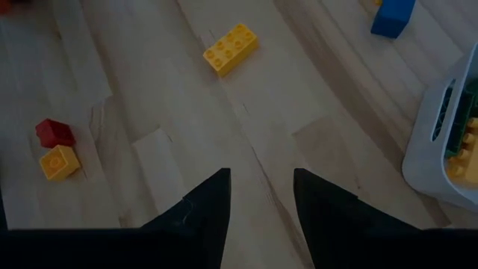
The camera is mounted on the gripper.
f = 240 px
Measured across, the yellow brick at pixel (x=231, y=49) comes to 3.6 centimeters.
In camera coordinates, the yellow brick at pixel (x=231, y=49) has a depth of 29.2 centimeters.
The real-world length of the yellow brick at pixel (x=231, y=49) comes to approximately 6.3 centimeters.
